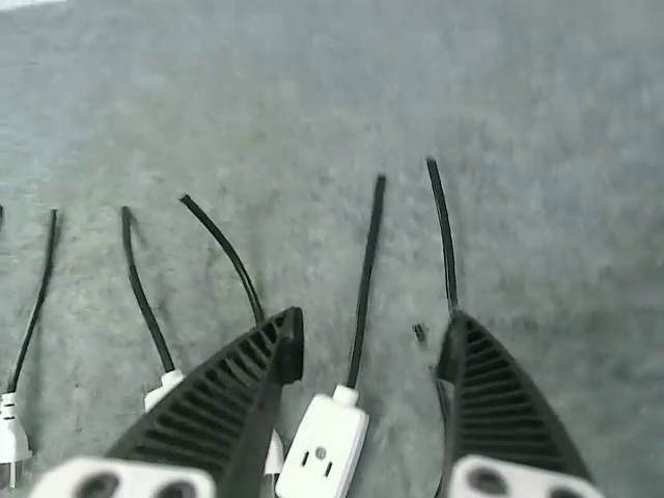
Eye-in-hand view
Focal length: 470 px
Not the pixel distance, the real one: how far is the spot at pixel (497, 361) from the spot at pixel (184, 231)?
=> 26.2 cm
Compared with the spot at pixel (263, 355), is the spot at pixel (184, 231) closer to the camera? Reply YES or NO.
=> NO
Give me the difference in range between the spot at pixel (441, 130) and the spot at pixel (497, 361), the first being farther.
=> 19.9 cm
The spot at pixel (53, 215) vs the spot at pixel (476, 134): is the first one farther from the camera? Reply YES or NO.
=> YES
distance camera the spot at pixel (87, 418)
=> 28.5 cm
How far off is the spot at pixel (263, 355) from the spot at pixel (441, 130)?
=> 23.3 cm
